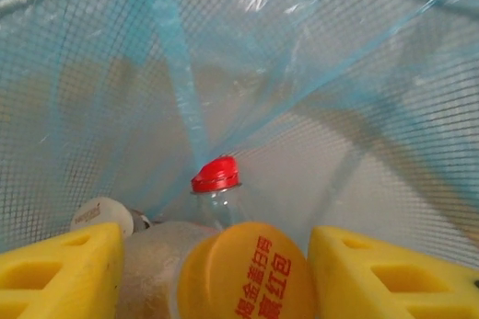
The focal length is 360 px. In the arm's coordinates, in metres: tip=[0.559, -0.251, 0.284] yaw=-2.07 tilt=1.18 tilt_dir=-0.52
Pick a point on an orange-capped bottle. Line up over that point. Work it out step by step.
Orange-capped bottle: pixel (242, 278)
Where the gripper would land: (216, 242)
Error right in the image ~ 0.005 m
Error up in the image ~ -0.013 m
Image right, in the arm's axes = (cos(yaw), sin(yaw)) = (cos(-2.07), sin(-2.07)) = (-0.479, -0.878)
Image up, in the arm's axes = (-sin(yaw), cos(yaw)) = (0.878, -0.479)
Move = error right * image right + error up * image up = 0.005 * (-0.479, -0.878) + (-0.013) * (0.878, -0.479) = (-0.014, 0.002) m
New position = tip + move = (0.559, -0.251) + (-0.014, 0.002) = (0.545, -0.249) m
Distance to move = sqrt((-0.014)**2 + 0.002**2) = 0.014 m
Lined up to begin with (within 0.02 m)? 0.014 < 0.02, so yes
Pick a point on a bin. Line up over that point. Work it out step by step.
Bin: pixel (339, 71)
Where the gripper would land: (216, 242)
Error right in the image ~ 0.059 m
Error up in the image ~ 0.089 m
Image right, in the arm's axes = (cos(yaw), sin(yaw)) = (cos(-2.07), sin(-2.07)) = (-0.479, -0.878)
Image up, in the arm's axes = (-sin(yaw), cos(yaw)) = (0.878, -0.479)
Move = error right * image right + error up * image up = 0.059 * (-0.479, -0.878) + 0.089 * (0.878, -0.479) = (0.050, -0.094) m
New position = tip + move = (0.559, -0.251) + (0.050, -0.094) = (0.609, -0.345) m
Distance to move = sqrt(0.050**2 + (-0.094)**2) = 0.106 m
Lined up to begin with (within 0.02 m)? 0.106 >= 0.02, so no
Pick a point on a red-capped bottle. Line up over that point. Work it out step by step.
Red-capped bottle: pixel (216, 181)
Where the gripper would land: (216, 242)
Error right in the image ~ 0.006 m
Error up in the image ~ 0.074 m
Image right, in the arm's axes = (cos(yaw), sin(yaw)) = (cos(-2.07), sin(-2.07)) = (-0.479, -0.878)
Image up, in the arm's axes = (-sin(yaw), cos(yaw)) = (0.878, -0.479)
Move = error right * image right + error up * image up = 0.006 * (-0.479, -0.878) + 0.074 * (0.878, -0.479) = (0.062, -0.041) m
New position = tip + move = (0.559, -0.251) + (0.062, -0.041) = (0.621, -0.292) m
Distance to move = sqrt(0.062**2 + (-0.041)**2) = 0.074 m
Lined up to begin with (within 0.02 m)? 0.074 >= 0.02, so no
